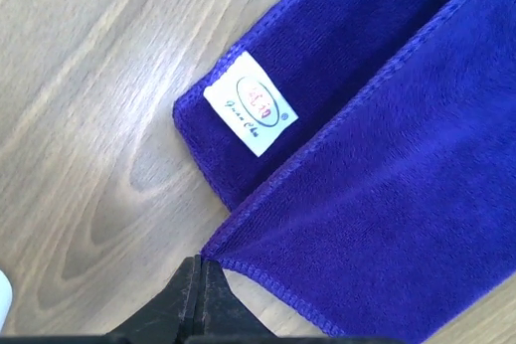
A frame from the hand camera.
Query: Is the width of the small white tag at pixel column 245, row 96 above 3.3 inches?
Result: no
Query: What's the range from the camera to the purple towel at pixel column 384, row 211, in inches? Tell me briefly.
Result: The depth is 7.1 inches.
